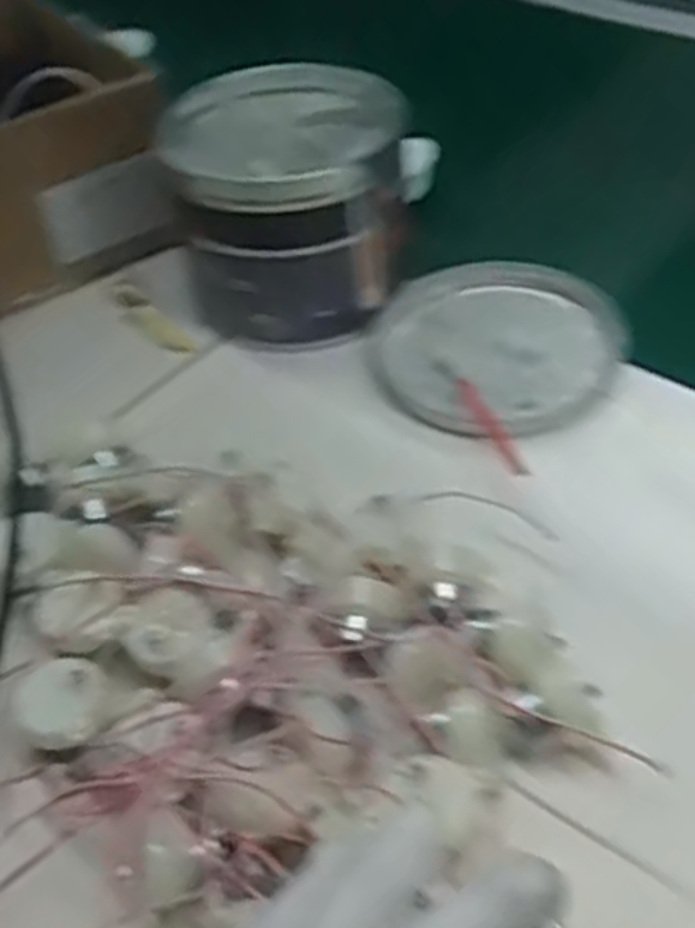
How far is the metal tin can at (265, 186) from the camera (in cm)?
55.7
